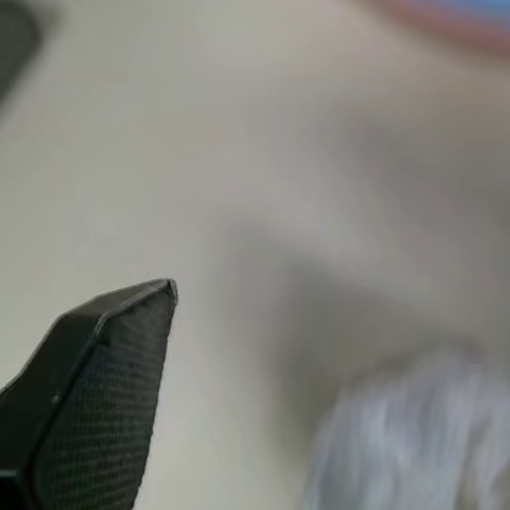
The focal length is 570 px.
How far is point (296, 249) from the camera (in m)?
0.165
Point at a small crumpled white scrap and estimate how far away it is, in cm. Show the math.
Location: (413, 471)
Edges: (314, 446), (499, 491)
Size in the image = sqrt((499 - 314)^2 + (491 - 446)^2) = 190 px
Physical size ≈ 4.4 cm
Depth = focal length * physical size / size in the image = 570 * 4.4 / 190 = 13.2 cm
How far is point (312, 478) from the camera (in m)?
0.137
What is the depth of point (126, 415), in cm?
7.7
